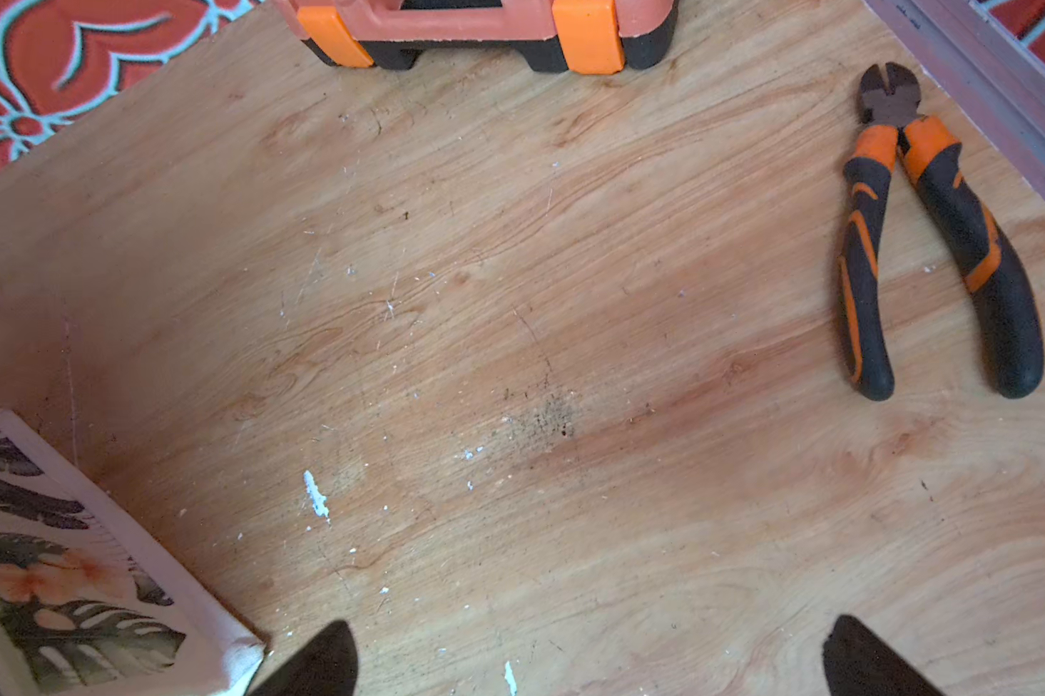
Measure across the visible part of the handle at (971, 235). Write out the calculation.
Real size ≈ 12.0 cm
Endpoints: (923, 117), (1034, 388)
Apparent size = √((1034 − 923)² + (388 − 117)²) = 293 px
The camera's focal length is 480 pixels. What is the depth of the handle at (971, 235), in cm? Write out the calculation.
Distance from the camera = focal length × real size / apparent size = 480 × 12.0 / 293 = 19.7 cm
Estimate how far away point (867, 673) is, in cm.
8.5
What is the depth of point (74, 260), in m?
0.381
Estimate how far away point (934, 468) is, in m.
0.194
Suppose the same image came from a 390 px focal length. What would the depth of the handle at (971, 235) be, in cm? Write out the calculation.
Distance from the camera = focal length × real size / apparent size = 390 × 12.0 / 293 = 16.0 cm
